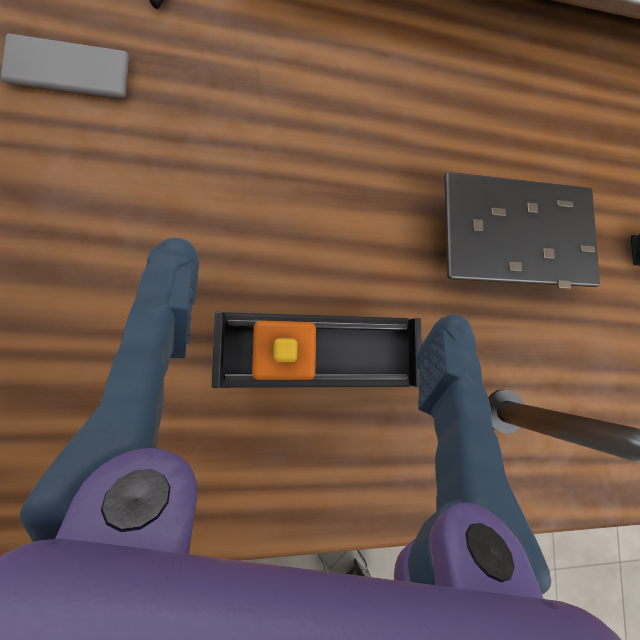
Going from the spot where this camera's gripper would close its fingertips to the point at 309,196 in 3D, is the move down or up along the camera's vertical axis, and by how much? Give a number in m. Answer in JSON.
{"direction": "up", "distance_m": 0.155}

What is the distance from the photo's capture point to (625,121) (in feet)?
1.648

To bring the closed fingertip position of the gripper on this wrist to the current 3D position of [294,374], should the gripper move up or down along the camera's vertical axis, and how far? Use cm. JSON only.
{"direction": "down", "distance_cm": 5.8}

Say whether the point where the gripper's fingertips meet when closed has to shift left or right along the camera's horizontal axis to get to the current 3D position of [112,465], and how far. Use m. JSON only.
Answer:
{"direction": "left", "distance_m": 0.034}

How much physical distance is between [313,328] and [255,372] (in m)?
0.068

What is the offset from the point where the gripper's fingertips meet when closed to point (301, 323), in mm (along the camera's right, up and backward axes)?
(-17, -10, -165)

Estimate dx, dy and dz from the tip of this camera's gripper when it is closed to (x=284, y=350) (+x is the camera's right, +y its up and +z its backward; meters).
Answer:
(-0.032, -0.034, -0.146)

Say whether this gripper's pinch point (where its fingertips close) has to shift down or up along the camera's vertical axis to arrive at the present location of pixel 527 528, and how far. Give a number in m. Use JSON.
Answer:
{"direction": "down", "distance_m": 0.052}

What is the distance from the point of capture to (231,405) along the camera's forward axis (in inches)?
14.31

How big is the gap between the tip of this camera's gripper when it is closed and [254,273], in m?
0.265

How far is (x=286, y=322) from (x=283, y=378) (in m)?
0.053

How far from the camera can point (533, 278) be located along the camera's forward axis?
0.398 metres

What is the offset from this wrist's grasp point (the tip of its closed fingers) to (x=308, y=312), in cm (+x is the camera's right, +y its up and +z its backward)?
(-1.4, 0.3, -25.3)

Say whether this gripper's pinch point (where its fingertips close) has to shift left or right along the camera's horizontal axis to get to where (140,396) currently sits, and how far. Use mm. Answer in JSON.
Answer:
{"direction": "left", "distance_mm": 38}

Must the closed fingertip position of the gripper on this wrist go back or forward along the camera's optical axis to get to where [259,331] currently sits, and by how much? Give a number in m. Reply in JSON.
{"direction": "forward", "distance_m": 0.156}

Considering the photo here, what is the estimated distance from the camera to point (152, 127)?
0.381 meters

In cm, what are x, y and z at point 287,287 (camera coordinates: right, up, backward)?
(-4.1, 4.1, -38.8)

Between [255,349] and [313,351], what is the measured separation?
55 millimetres

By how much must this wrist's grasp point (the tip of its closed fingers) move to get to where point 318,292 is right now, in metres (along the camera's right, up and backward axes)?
(-0.001, 0.029, -0.258)

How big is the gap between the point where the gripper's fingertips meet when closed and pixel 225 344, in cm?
21.7
